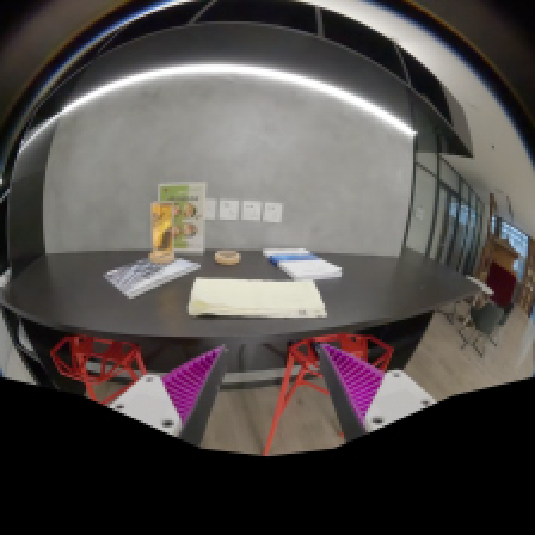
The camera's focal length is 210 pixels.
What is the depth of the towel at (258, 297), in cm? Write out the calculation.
Actual span ≈ 34.6 cm
Endpoints: (192, 296), (321, 299)
Apparent span = sqrt((321 - 192)^2 + (299 - 296)^2) = 129 px
Depth = focal length * actual span / apparent span = 210 * 34.6 / 129 = 56.3 cm
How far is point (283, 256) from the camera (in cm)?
88.4
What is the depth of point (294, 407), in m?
1.185
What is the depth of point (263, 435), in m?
0.948
